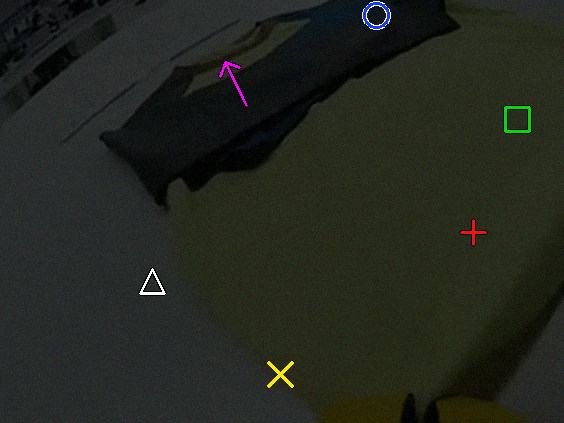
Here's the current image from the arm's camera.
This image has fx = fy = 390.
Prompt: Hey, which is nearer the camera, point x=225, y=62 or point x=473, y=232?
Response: Point x=473, y=232

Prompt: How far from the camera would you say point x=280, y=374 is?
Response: Approx. 13.9 cm

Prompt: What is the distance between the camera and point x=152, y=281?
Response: Approx. 20.0 cm

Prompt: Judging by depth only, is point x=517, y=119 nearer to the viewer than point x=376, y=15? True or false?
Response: True

